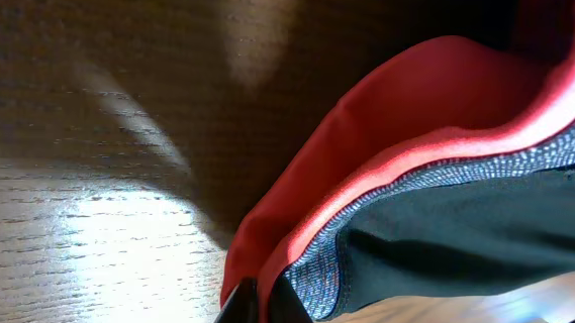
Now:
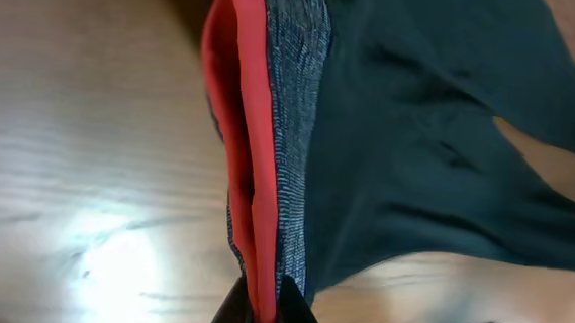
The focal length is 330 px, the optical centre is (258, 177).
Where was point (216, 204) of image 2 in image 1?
out of view
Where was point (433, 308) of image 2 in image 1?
out of view
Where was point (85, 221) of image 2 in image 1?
out of view
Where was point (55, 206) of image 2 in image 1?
out of view
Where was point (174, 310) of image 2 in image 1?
out of view
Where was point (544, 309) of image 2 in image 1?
out of view
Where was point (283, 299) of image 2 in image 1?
on the gripper
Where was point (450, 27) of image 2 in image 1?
out of view
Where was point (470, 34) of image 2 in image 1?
out of view
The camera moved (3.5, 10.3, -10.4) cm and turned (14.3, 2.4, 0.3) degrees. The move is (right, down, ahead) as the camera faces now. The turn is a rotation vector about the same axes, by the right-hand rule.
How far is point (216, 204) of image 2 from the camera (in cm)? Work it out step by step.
Match in image 1: out of view, so can't triangulate
Estimated depth ≈ 24.8 cm
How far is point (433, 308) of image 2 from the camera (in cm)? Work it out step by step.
Match in image 1: out of view, so can't triangulate
Estimated depth ≈ 45.8 cm
